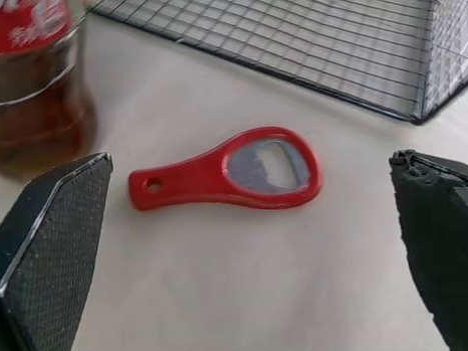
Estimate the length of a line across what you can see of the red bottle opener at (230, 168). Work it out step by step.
True span ≈ 8.1 cm
Endpoints: (147, 169), (319, 167)
Apparent span = √((319 - 147)² + (169 - 167)²) = 172 px
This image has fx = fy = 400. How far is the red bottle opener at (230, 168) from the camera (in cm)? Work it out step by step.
Distance = focal length × true span / apparent span = 400 × 8.1 / 172 = 18.8 cm
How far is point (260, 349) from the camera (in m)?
0.143
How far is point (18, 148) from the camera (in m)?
0.172
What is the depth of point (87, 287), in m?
0.083
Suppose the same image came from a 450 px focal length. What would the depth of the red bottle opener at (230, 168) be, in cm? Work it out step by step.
Distance = focal length × true span / apparent span = 450 × 8.1 / 172 = 21.2 cm
